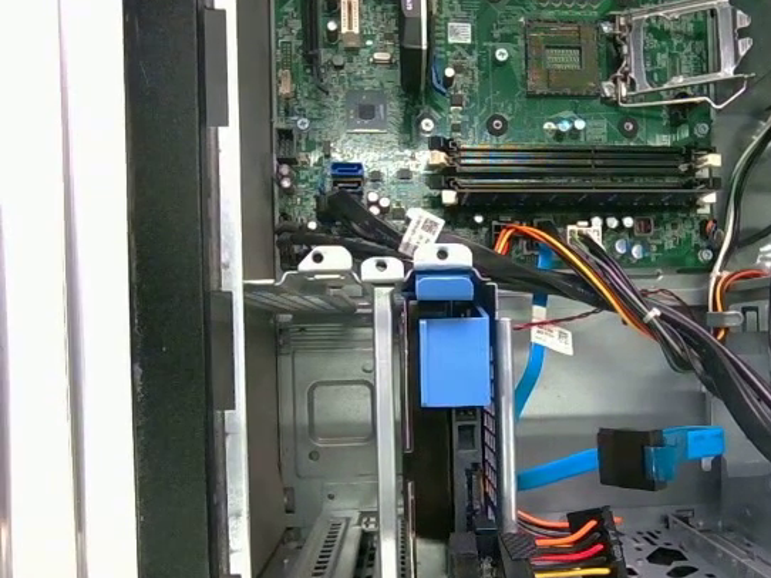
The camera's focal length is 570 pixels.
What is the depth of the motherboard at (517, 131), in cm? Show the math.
True size: about 24.5 cm
Endpoints: (275, 131), (710, 131)
Size in pixels = 710 - 275 = 435 px
Distance from the camera = focal length * true size / size in pixels = 570 * 24.5 / 435 = 32.1 cm
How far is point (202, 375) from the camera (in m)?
0.15
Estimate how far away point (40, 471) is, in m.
0.31
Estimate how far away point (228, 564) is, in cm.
15.3
